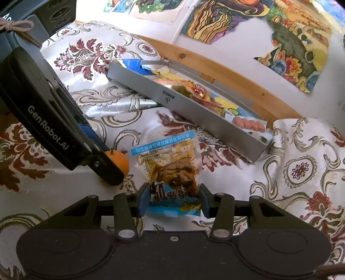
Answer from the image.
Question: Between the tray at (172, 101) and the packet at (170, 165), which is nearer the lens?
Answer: the packet

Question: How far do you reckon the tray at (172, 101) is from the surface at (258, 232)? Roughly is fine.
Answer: 10 inches

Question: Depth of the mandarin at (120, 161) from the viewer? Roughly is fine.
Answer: 6 inches

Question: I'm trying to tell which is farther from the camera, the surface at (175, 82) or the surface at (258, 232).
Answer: the surface at (175, 82)

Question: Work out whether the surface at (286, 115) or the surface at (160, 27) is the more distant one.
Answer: the surface at (160, 27)

